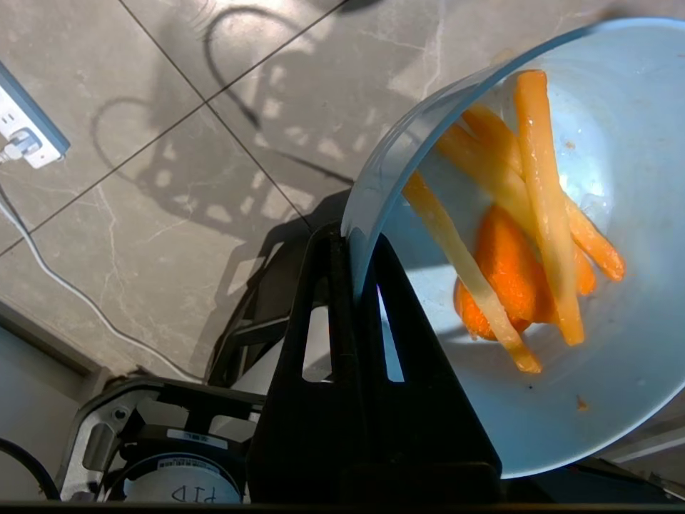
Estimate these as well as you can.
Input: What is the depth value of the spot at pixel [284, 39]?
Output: Its depth is about 58.3 centimetres.
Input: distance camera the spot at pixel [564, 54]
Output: That's 11.6 centimetres.
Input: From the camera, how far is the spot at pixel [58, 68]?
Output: Its depth is about 59.1 centimetres.
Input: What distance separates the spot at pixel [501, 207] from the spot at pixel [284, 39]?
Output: I'd say 53.2 centimetres.
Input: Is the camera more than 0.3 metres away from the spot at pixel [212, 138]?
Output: yes
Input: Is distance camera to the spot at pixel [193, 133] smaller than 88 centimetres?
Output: yes
